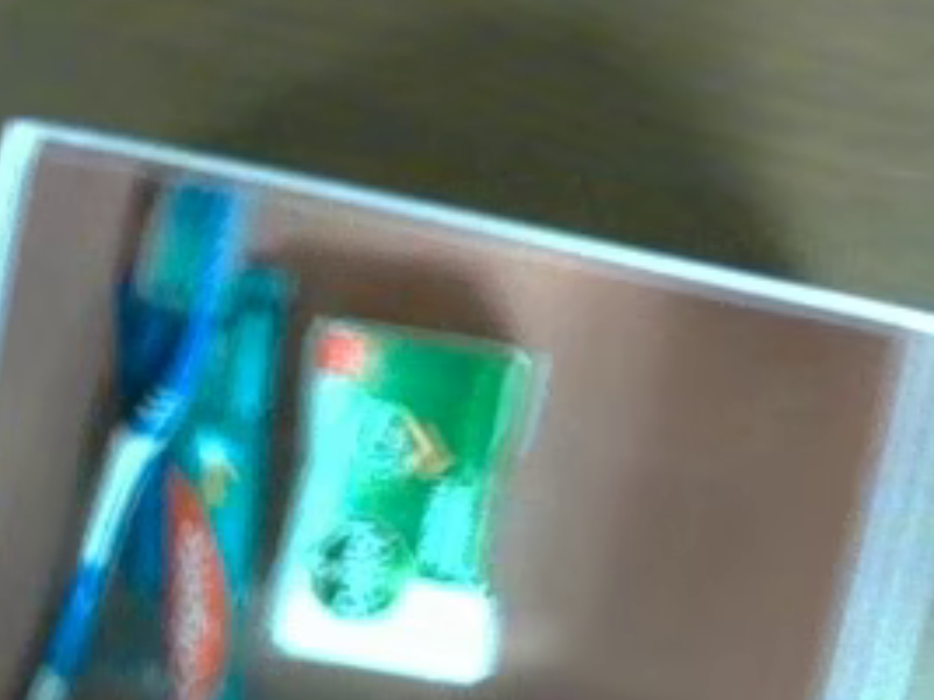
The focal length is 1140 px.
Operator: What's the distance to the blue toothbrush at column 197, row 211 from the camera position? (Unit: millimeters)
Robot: 299mm
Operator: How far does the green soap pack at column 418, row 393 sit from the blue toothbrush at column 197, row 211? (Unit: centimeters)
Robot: 7.6cm
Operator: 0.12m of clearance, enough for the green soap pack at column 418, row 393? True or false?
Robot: true
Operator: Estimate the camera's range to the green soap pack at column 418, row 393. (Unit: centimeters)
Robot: 28.6cm
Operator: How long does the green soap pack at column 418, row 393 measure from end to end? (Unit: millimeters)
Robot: 88mm
